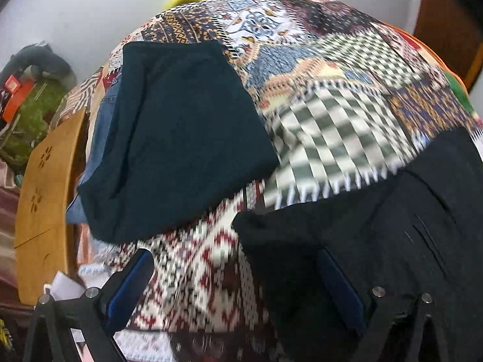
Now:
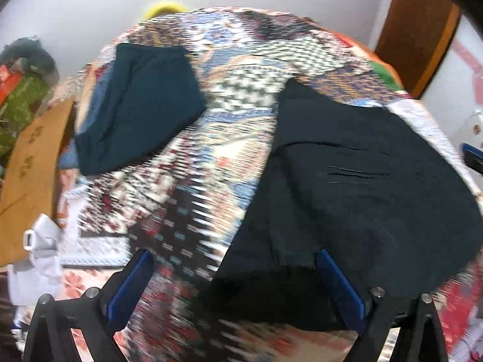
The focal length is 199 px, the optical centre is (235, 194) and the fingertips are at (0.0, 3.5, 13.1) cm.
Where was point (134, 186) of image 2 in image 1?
[166, 268]
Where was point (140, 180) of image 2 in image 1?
[175, 261]
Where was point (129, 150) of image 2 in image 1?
[154, 215]
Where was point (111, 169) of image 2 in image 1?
[131, 241]
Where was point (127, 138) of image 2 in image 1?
[150, 194]
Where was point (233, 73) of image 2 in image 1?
[313, 95]
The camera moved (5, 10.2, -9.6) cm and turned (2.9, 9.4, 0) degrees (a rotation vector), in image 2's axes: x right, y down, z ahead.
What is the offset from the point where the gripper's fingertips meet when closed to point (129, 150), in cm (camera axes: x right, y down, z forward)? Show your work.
Same point in image 1: (154, 215)
Lens distortion: too large to triangulate
Depth ≈ 27.8 cm
Right of the camera ≈ -16.9 cm
Down from the camera ≈ -7.0 cm
Offset = (right, down, depth) - fingertips = (-16.9, -7.0, 27.8) - (0.0, 3.5, 13.1) = (-16.9, -10.5, 14.7) cm
Between the fingers? no
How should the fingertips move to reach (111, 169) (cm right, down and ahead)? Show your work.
Same point in image 1: (131, 241)
Lens distortion: too large to triangulate
Depth ≈ 27.0 cm
Right of the camera ≈ -19.8 cm
Down from the camera ≈ -3.9 cm
Offset = (right, down, depth) - fingertips = (-19.8, -3.9, 27.0) - (0.0, 3.5, 13.1) = (-19.8, -7.4, 13.9) cm
Between the fingers? no
